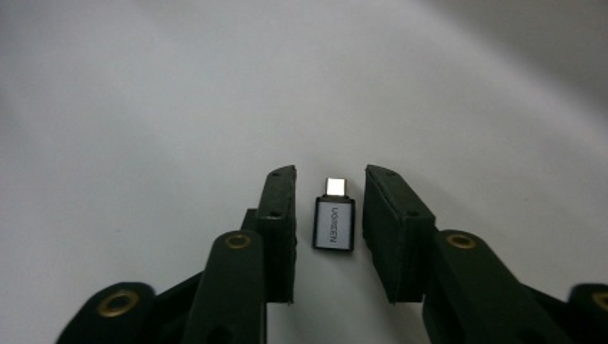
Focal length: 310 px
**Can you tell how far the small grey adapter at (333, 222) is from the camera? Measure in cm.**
11.2

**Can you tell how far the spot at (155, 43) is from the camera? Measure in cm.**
15.2

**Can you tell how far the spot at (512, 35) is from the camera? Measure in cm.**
13.9

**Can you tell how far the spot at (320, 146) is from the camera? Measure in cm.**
12.6

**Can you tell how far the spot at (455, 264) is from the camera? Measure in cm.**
6.1

